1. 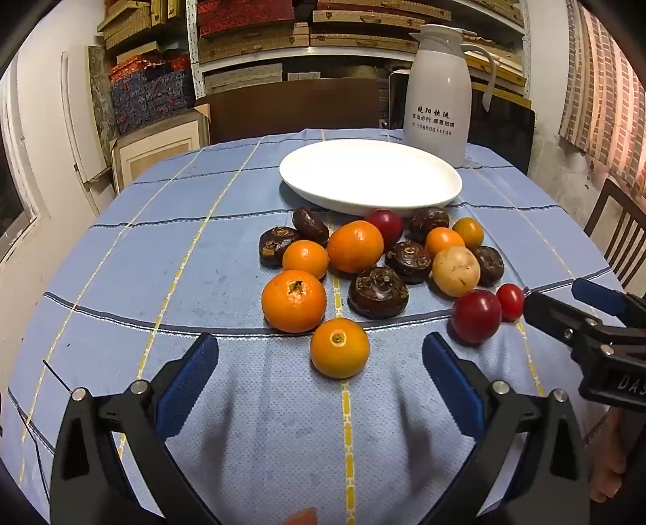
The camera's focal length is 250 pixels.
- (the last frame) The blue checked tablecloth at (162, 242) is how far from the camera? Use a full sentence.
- Along the camera's viewing axis, the blue checked tablecloth at (162, 242) is 267 millimetres out.
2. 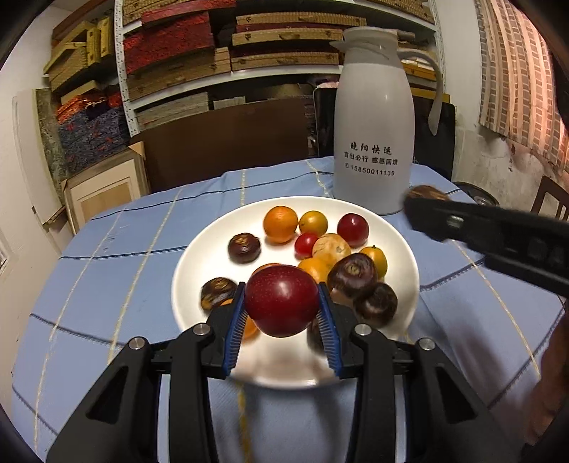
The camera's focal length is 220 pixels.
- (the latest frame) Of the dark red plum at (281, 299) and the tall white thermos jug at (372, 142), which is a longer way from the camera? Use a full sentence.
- Comparing how far the dark red plum at (281, 299) and the tall white thermos jug at (372, 142) are from the camera, the farther is the tall white thermos jug.
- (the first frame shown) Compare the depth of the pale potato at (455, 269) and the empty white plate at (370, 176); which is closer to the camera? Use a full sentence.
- Of the pale potato at (455, 269) and the empty white plate at (370, 176), the lower depth value goes to the pale potato.
